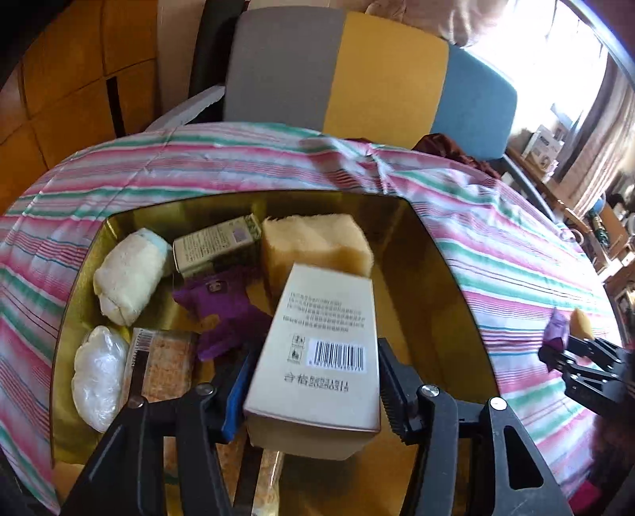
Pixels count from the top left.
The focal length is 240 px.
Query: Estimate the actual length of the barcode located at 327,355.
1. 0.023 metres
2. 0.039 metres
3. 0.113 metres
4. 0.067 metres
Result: 1. 0.023 metres
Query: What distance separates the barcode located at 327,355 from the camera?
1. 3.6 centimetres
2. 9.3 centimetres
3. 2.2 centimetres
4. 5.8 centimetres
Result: 2. 9.3 centimetres
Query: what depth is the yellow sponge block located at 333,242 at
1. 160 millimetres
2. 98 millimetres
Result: 1. 160 millimetres
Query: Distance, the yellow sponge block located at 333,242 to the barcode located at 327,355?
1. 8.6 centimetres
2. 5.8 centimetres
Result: 1. 8.6 centimetres
